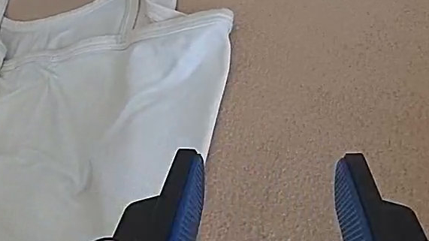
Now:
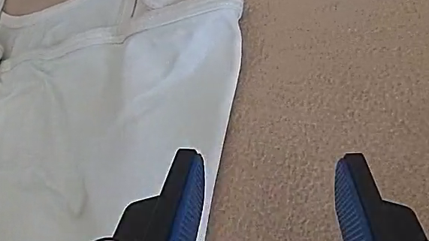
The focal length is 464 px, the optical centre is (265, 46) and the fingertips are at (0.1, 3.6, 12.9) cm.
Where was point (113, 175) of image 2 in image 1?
[117, 159]
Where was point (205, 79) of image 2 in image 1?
[199, 82]
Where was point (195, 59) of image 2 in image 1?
[191, 65]
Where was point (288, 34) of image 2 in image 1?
[270, 47]
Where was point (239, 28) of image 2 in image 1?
[229, 40]
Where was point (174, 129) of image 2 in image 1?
[172, 123]
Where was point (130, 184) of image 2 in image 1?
[133, 166]
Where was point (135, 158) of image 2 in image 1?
[138, 144]
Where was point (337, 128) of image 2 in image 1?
[306, 122]
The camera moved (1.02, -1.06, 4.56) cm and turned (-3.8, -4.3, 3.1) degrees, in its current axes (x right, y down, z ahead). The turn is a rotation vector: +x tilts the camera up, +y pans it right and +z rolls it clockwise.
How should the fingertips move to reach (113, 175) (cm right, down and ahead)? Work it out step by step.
Match in image 1: (117, 159)
Lens distortion: noticeable, but triangulation still works here
Corrected for the turn = (117, 159) rotated by (3.8, 4.3, -3.1) degrees = (162, 132)
Disparity in x = 162 − 113 = 49 px
Pixels from centre = 162 − 265 = -103 px
Depth = (focal length × move right − pixels from centre × move ahead) / disparity = (464 × 1.02 − (-103) × 4.56) / 49 = (473.28 − (-469.68)) / 49 = 942.96 / 49 = 19.2 cm
Right of the camera ≈ -6.7 cm
Down from the camera ≈ 5.7 cm
From the fingertips = (right, down, depth) − fingertips = (-6.7, 5.7, 19.2) − (0.1, 3.6, 12.9) = (-6.8, 2.1, 6.3) cm
Between the fingers? no
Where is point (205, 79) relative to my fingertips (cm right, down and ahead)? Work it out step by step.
Match in image 1: (199, 82)
Lens distortion: small
Corrected for the turn = (199, 82) rotated by (3.8, 4.3, -3.1) degrees = (236, 54)
Disparity in x = 236 − 205 = 31 px
Pixels from centre = 236 − 265 = -29 px
Depth = (focal length × move right − pixels from centre × move ahead) / disparity = (464 × 1.02 − (-29) × 4.56) / 31 = (473.28 − (-132.24)) / 31 = 605.52 / 31 = 19.5 cm
Right of the camera = (x − centre x) × depth / focal length = (205 − 265) × 19.5 / 464 = -2.5 cm
Down from the camera = (y − centre y) × depth / focal length = (79 − 46) × 19.5 / 464 = 1.4 cm
From the fingertips = (right, down, depth) − fingertips = (-2.5, 1.4, 19.5) − (0.1, 3.6, 12.9) = (-2.6, -2.2, 6.6) cm
Between the fingers? no
